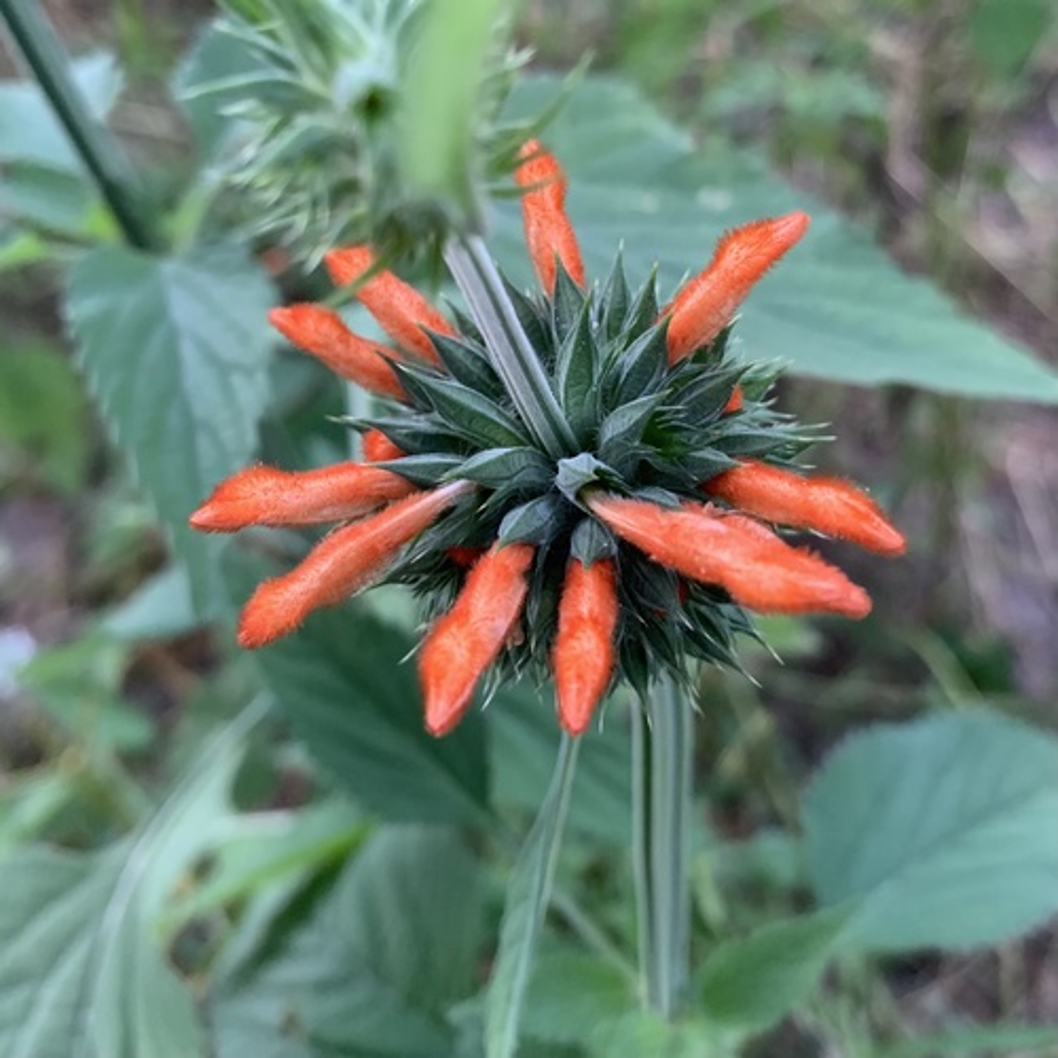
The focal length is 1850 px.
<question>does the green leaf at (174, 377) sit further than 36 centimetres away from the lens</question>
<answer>No.</answer>
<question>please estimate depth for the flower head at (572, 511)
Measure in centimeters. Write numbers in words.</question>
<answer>Fourteen centimetres.</answer>
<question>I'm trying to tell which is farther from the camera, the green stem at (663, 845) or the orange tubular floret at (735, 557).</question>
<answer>The green stem.</answer>
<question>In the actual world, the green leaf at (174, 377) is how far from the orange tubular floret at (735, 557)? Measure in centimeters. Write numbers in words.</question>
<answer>Nine centimetres.</answer>
